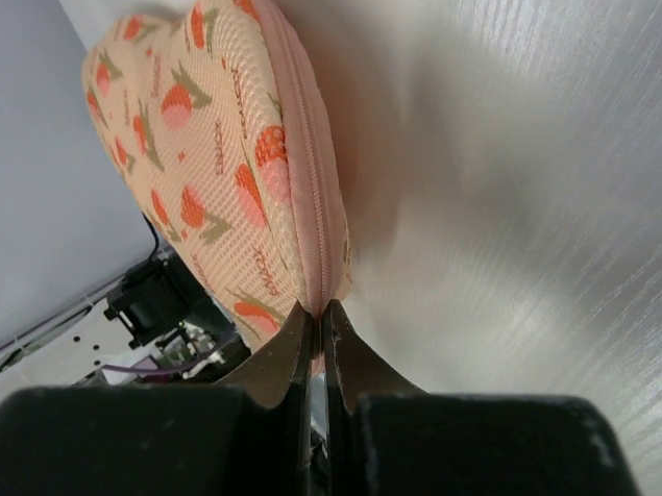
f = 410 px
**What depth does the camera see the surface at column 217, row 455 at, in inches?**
1.2 in

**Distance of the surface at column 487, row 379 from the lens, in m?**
0.187 m

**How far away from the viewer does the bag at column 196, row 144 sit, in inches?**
7.1 in

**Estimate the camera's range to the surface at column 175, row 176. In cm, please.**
20.1 cm

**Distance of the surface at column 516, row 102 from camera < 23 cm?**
yes

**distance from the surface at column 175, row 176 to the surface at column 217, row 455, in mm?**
191 mm

